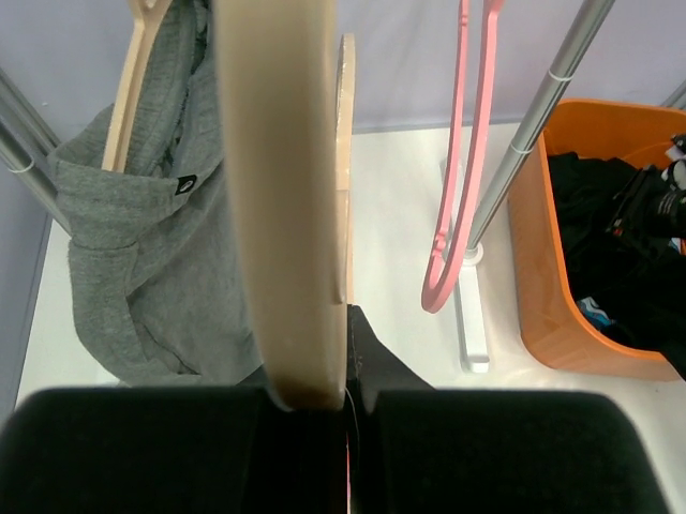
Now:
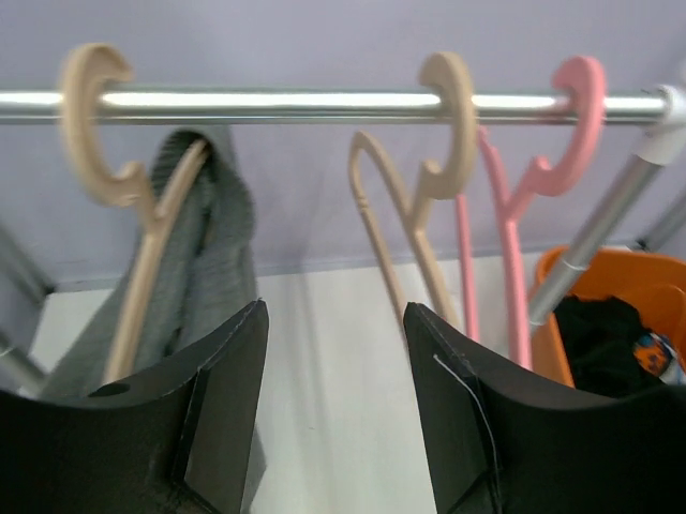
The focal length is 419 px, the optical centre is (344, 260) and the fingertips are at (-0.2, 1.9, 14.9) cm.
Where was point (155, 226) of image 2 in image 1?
[145, 16]
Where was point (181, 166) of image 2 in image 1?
out of view
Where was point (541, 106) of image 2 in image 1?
out of view
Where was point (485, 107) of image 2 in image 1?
out of view
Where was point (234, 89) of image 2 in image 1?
out of view
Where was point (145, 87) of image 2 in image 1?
out of view
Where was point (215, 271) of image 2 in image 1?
[209, 80]
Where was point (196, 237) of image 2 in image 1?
[191, 59]
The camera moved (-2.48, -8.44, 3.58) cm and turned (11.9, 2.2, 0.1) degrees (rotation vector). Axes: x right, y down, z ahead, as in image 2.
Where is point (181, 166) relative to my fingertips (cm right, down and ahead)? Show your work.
Match in image 1: out of view, so can't triangulate
Depth ≈ 31.8 cm
Right of the camera = (x - centre x) * depth / focal length = (181 - 344) * 31.8 / 419 = -12.4 cm
Down from the camera = (y - centre y) * depth / focal length = (166 - 260) * 31.8 / 419 = -7.1 cm
From the fingertips = (right, down, depth) - fingertips = (-12.4, -7.1, 31.8) - (-0.2, 1.9, 14.9) = (-12.2, -9.0, 16.9) cm
Is that point where the fingertips would close? no
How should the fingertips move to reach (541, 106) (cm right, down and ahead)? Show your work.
Match in image 1: out of view, so can't triangulate
Depth ≈ 22.2 cm
Right of the camera ≈ 10.6 cm
Down from the camera ≈ -8.3 cm
From the fingertips = (right, down, depth) - fingertips = (10.6, -8.3, 22.2) - (-0.2, 1.9, 14.9) = (10.8, -10.2, 7.3) cm
Is that point where the fingertips would close? no
